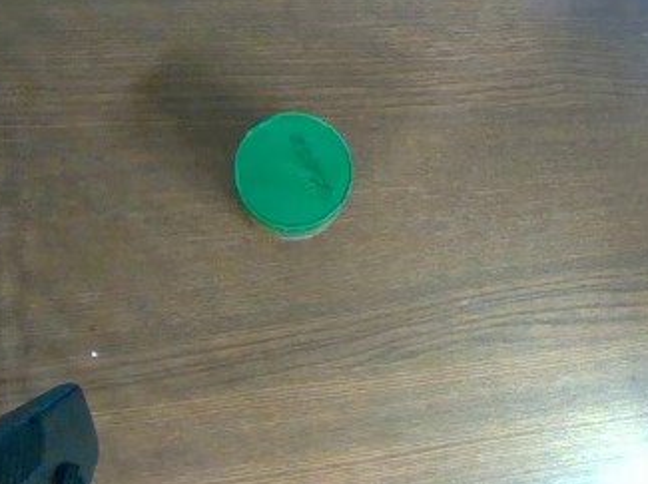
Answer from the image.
whats the distance to the green lid from the gripper fingers
A rough figure will do. 28 centimeters
